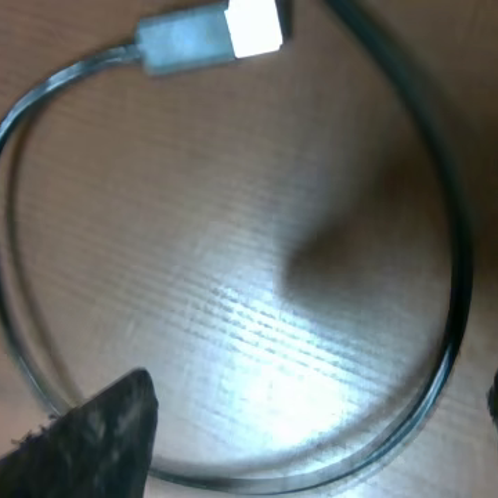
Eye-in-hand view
How far in the gripper's pointing direction does the plug seen at (213,33) lie beyond the fingertips? Use a full sentence. Looking down the gripper's axis, the fingertips are behind the plug seen at (213,33) by 6.4 cm.
How far to the left or right of where the gripper is pointing is the plug seen at (213,33)? Use a full sentence. The lateral move that lines the hand up with the plug seen at (213,33) is 2.7 cm left.
In the wrist image, what vertical offset does the plug seen at (213,33) have from the end effector's pointing axis? Use a full sentence. Aligning the fingers with the plug seen at (213,33), as seen in the wrist camera, takes a vertical move of 7.3 cm up.
